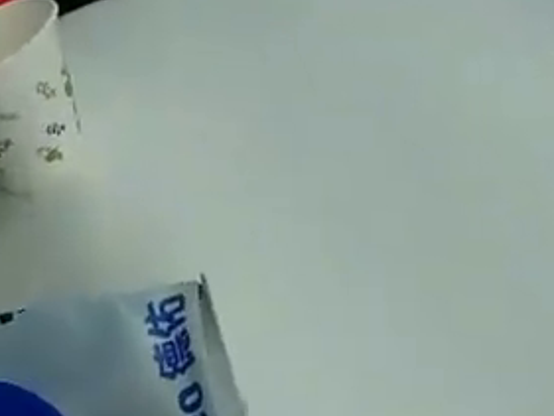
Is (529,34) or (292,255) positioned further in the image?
(529,34)

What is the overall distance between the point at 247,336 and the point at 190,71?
176mm

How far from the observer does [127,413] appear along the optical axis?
0.382 ft

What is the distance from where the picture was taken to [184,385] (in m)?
0.119

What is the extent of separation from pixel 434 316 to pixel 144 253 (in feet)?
0.407

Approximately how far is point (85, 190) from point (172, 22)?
0.582 feet

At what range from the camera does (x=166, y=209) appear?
182 millimetres

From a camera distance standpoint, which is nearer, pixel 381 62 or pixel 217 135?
pixel 217 135

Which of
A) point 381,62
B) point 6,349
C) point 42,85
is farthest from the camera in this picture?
point 381,62

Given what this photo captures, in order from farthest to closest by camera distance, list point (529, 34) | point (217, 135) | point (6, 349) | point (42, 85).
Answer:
point (529, 34) → point (217, 135) → point (42, 85) → point (6, 349)

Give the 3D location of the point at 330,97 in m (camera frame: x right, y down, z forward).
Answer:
(0.032, -0.067, 0.243)

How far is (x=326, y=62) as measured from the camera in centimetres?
27.0

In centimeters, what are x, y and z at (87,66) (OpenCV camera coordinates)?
(-12.6, -10.5, 25.9)

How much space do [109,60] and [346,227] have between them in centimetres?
20.0

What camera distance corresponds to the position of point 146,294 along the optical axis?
14.3 cm

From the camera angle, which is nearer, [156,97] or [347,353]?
[347,353]

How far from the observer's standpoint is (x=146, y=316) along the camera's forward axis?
0.135 m

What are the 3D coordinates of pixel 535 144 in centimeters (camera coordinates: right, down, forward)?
(17.6, -5.2, 24.5)

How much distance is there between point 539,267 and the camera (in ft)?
0.599

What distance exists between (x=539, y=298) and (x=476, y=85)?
0.172 metres

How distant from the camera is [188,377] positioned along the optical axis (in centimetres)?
12.0

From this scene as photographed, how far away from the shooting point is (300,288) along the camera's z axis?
0.536 feet

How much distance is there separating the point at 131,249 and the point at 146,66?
0.478 feet
